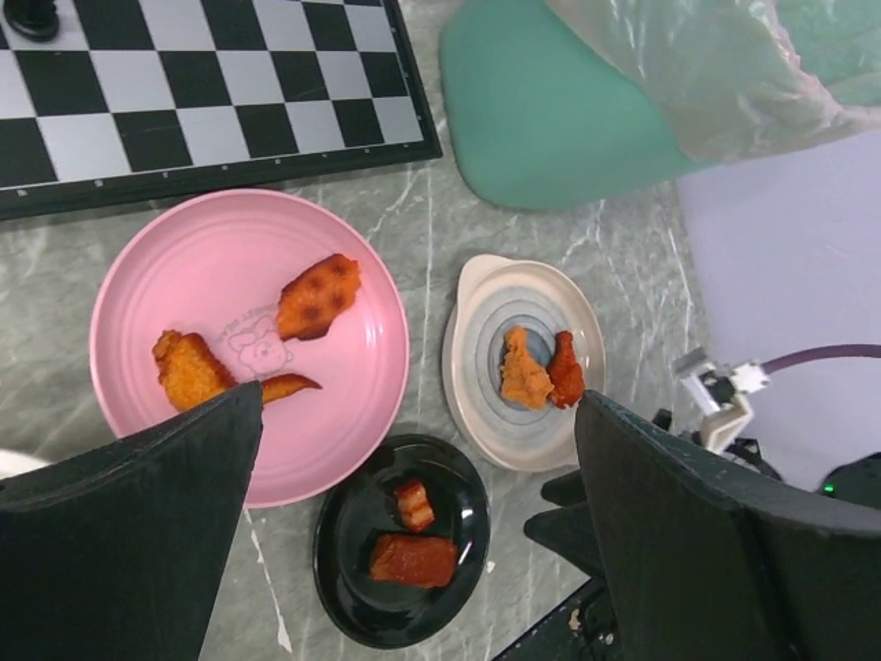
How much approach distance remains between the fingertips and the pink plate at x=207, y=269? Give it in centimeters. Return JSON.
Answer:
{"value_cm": 16.5}
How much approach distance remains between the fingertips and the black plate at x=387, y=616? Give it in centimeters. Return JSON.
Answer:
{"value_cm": 0.6}
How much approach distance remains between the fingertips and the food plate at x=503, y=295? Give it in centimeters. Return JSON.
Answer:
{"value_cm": 25.0}
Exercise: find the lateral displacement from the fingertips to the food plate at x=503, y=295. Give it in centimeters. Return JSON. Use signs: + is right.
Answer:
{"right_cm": 5.9}
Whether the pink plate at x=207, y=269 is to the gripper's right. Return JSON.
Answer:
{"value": false}
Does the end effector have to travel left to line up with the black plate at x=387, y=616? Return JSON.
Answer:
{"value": true}
